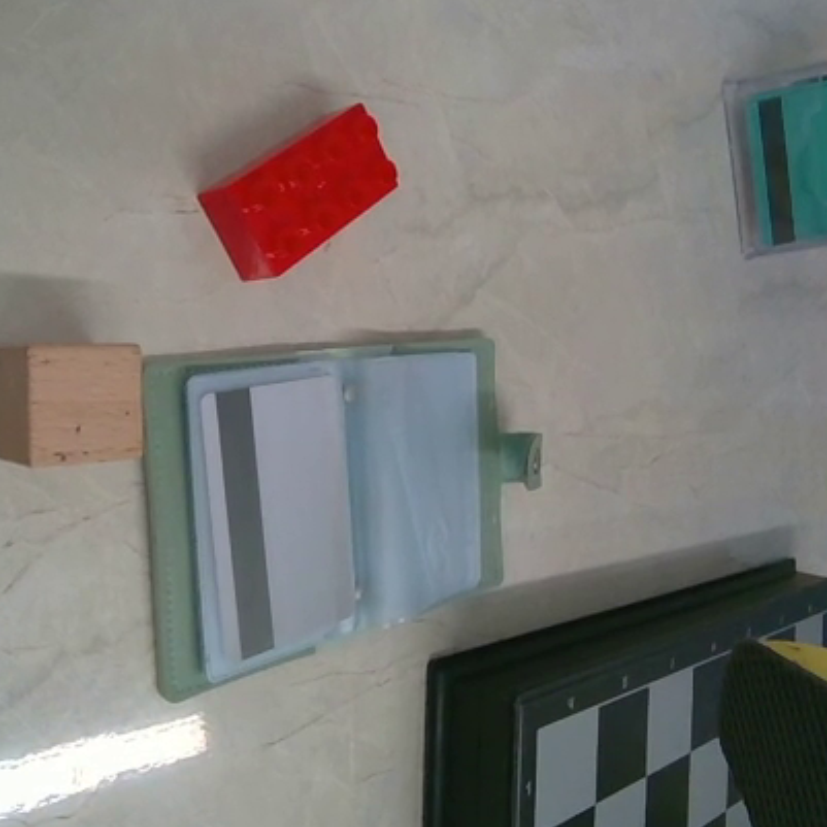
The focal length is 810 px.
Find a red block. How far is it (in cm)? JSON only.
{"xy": [295, 199], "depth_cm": 25.3}
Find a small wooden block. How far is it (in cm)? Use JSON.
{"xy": [67, 401], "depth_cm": 19.7}
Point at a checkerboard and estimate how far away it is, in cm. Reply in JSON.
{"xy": [630, 788], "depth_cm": 34.3}
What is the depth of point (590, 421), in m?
0.392
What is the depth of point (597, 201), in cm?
39.3
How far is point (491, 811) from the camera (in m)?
0.301
